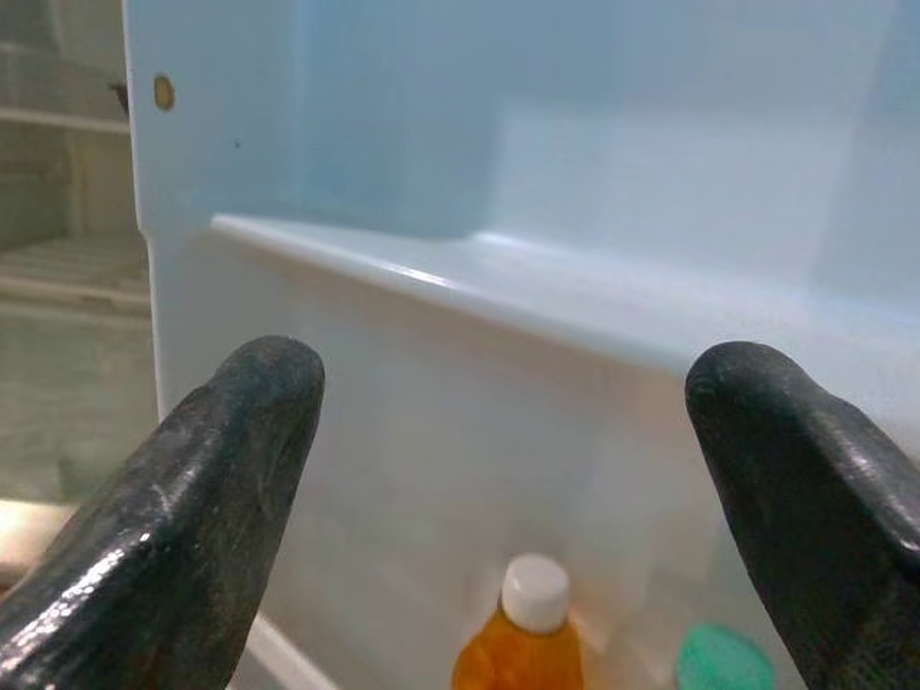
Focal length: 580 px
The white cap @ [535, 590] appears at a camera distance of 24 centimetres.
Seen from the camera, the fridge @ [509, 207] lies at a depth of 24 centimetres.
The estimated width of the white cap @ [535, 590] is 3 centimetres.
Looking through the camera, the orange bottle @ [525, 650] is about 25 centimetres away.
